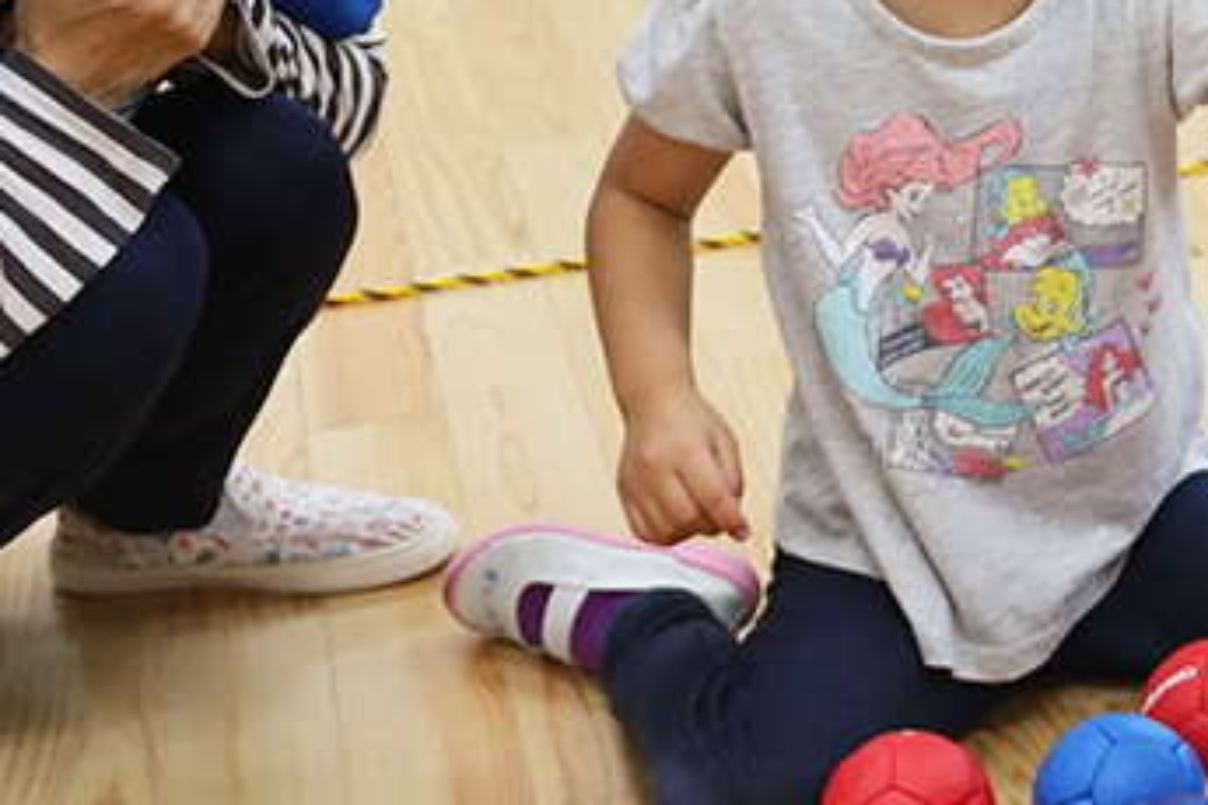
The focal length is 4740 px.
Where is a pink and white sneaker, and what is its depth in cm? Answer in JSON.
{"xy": [264, 544], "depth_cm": 244.4}
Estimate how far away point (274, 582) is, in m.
2.450
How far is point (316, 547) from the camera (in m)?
2.450
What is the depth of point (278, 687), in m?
2.358
